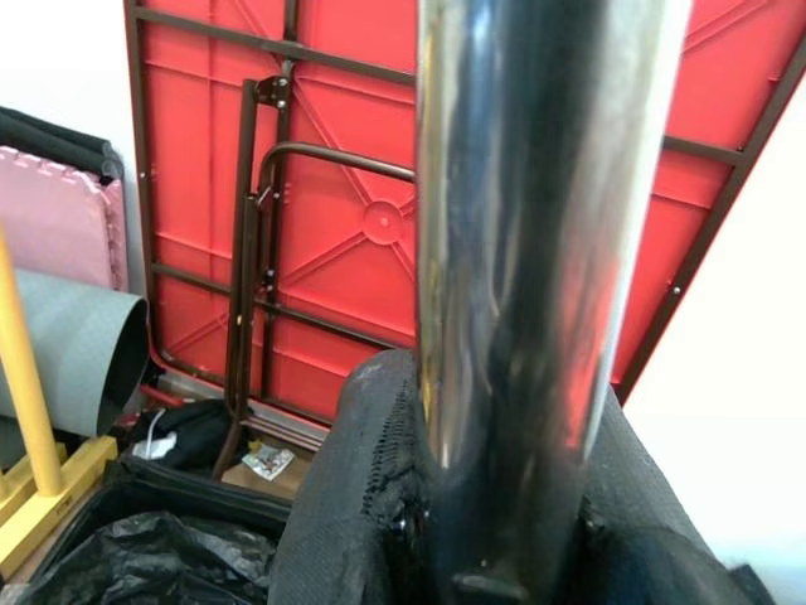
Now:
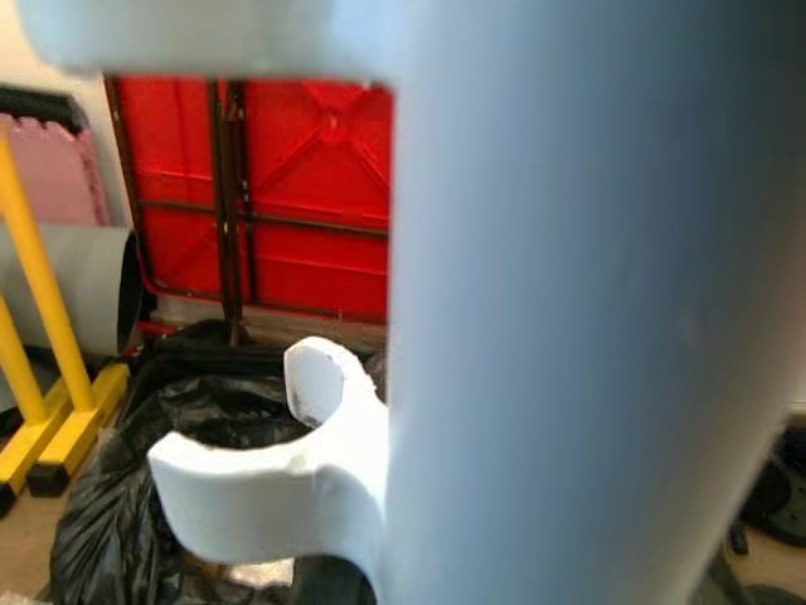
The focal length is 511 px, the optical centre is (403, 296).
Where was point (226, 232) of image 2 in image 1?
[239, 321]
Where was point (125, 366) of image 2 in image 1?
[113, 440]
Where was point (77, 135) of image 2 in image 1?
[104, 186]
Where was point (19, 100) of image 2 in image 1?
[52, 139]
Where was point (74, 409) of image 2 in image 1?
[38, 490]
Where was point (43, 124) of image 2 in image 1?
[70, 170]
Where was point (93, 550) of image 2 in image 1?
out of view
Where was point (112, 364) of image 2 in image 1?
[100, 435]
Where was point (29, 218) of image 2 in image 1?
[12, 288]
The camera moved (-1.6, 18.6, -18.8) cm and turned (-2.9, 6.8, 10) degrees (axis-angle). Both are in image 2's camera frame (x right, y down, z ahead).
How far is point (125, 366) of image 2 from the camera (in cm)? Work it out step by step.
Same point in image 1: (113, 440)
Lens distortion: small
With the camera's turn undone = (113, 440) rotated by (2.9, -6.8, -10) degrees = (63, 478)
Disparity in y = 478 - 366 = 112 px
Pixels from centre = 478 - 296 = 182 px
Depth = (focal length · move down - pixels from centre · move ahead) / disparity = (511 · 18.6 - 182 · (-18.8)) / 112 = (9504.6 - (-3421.6)) / 112 = 12926.2 / 112 = 115.4 cm
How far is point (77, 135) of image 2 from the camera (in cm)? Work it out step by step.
Same point in image 1: (104, 186)
Lens distortion: small
With the camera's turn undone = (104, 186) rotated by (2.9, -6.8, -10) degrees = (-6, 213)
Disparity in x = -6 - 77 = -83 px
Pixels from centre = -6 - 403 = -409 px
Depth = (focal length · move right - pixels from centre · move ahead) / disparity = (511 · (-1.6) - (-409) · (-18.8)) / (-83) = (-817.6 - 7689.2) / (-83) = -8506.8 / (-83) = 102.5 cm
